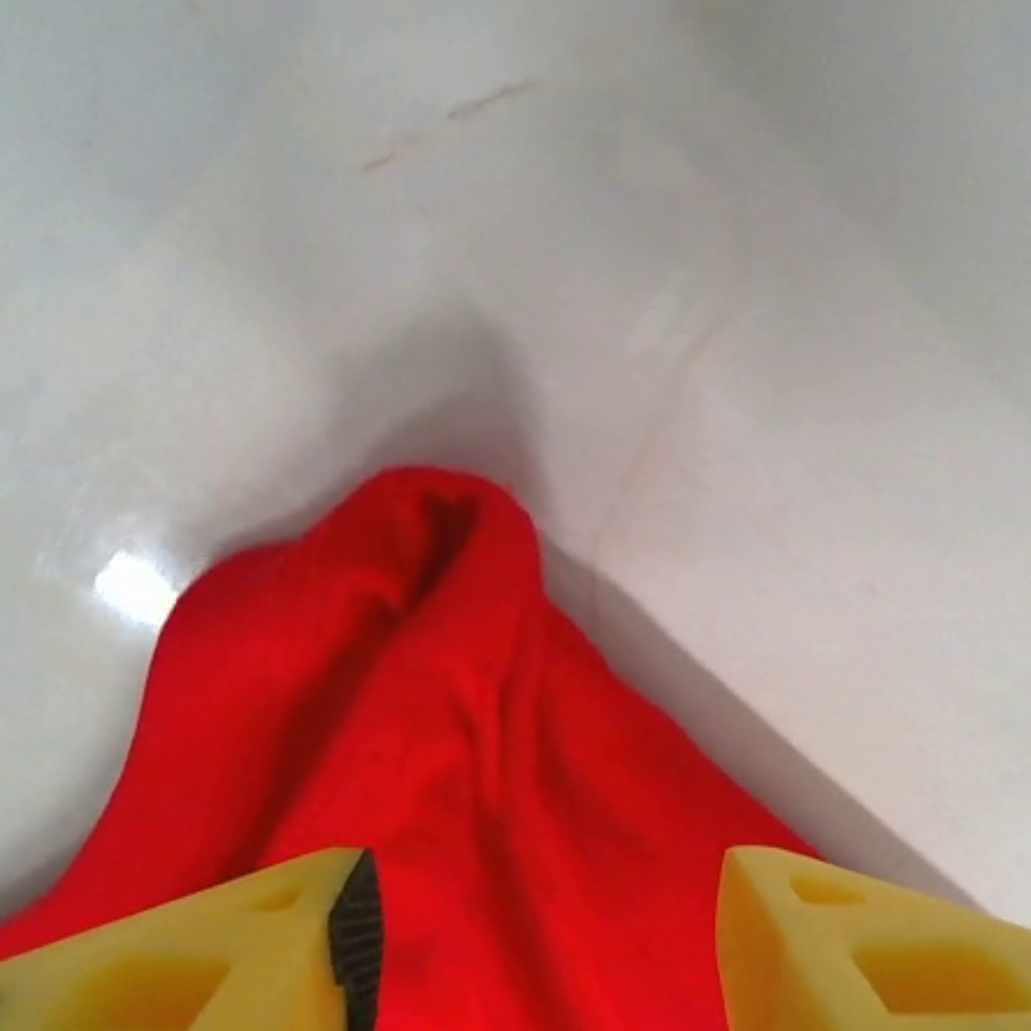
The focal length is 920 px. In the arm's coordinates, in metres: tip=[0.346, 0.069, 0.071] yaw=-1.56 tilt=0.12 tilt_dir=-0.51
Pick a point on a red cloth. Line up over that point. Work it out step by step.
Red cloth: pixel (372, 683)
Where the gripper would land: (525, 680)
Offset right in the image ≈ -0.022 m
Offset up in the image ≈ 0.002 m
Image right, in the arm's axes = (cos(yaw), sin(yaw)) = (cos(-1.56), sin(-1.56)) = (0.011, -1.000)
Image up, in the arm's axes = (-sin(yaw), cos(yaw)) = (1.000, 0.011)
Move = offset right × image right + offset up × image up = -0.022 × (0.011, -1.000) + 0.002 × (1.000, 0.011) = (0.002, 0.022) m
New position = tip + move = (0.346, 0.069) + (0.002, 0.022) = (0.348, 0.091) m
Distance to move = √(0.002² + 0.022²) = 0.022 m
Lined up before the move (within 0.02 m)? 0.022 ≥ 0.02, so no
